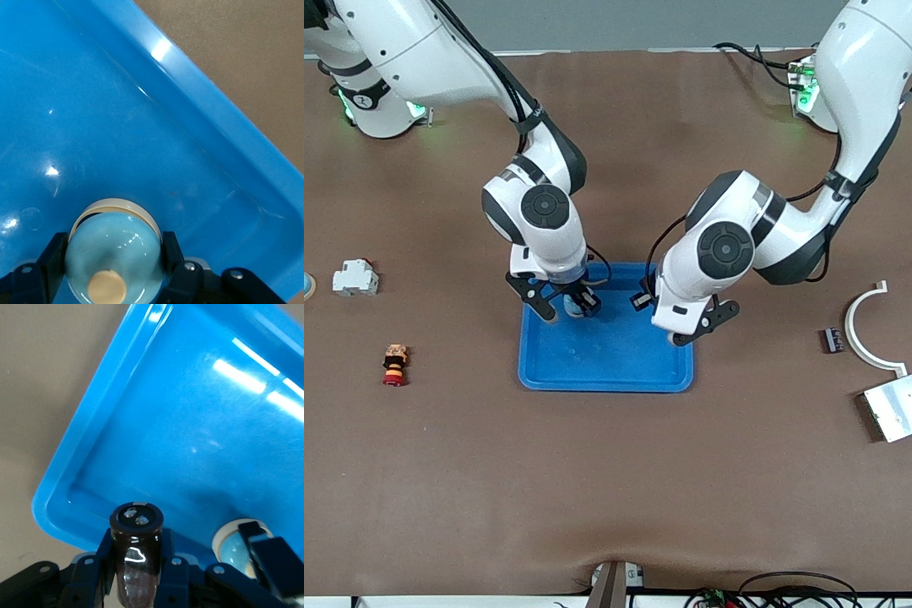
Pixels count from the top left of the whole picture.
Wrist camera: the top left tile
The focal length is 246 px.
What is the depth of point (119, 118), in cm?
15.5
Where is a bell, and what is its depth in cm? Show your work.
Position in the image: (114, 253)
Opposite edges: (66, 250), (161, 250)
Span in the image = 161 - 66 = 95 px
Physical span ≈ 5.2 cm
Depth = focal length * physical span / span in the image = 246 * 5.2 / 95 = 13.5 cm
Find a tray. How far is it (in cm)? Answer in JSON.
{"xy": [230, 146], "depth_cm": 12.9}
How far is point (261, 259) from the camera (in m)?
0.144
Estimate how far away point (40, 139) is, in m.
0.160
